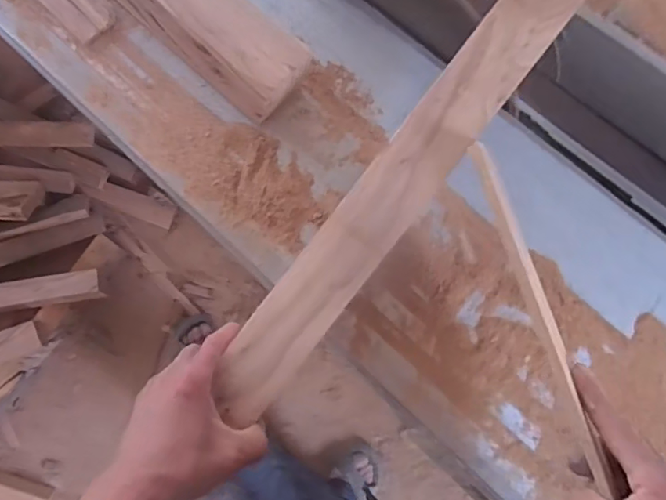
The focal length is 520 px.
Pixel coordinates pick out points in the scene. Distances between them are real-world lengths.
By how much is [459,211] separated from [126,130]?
1.152 feet

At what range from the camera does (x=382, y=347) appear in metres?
0.531

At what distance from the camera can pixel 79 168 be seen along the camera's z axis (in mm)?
1201

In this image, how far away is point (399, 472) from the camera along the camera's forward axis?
1.344 m

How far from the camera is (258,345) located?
452mm

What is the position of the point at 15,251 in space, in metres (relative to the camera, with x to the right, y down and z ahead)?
(-0.800, 0.010, 1.184)

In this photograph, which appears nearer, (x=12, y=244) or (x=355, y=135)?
(x=355, y=135)

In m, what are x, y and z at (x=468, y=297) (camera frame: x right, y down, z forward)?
(0.124, 0.041, 0.552)

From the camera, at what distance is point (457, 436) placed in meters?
0.534

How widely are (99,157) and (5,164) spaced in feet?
0.920

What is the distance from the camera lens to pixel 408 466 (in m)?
1.345

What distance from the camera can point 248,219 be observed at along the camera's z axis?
1.690 ft

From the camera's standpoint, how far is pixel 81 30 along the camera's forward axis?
0.502 meters

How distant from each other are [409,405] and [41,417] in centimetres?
110.3

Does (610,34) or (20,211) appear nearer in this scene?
(610,34)

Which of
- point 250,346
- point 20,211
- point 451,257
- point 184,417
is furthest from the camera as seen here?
point 20,211

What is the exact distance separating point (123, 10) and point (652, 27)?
21.50 inches

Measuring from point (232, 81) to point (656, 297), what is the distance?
46.3 centimetres

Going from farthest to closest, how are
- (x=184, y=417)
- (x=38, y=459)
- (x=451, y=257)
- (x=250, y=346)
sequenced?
(x=38, y=459), (x=451, y=257), (x=250, y=346), (x=184, y=417)

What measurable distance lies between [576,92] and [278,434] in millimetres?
1100

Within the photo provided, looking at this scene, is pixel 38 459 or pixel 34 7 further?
pixel 38 459

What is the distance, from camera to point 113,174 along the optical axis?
1241 mm

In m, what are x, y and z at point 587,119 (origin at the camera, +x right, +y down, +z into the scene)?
(0.264, -0.145, 0.606)
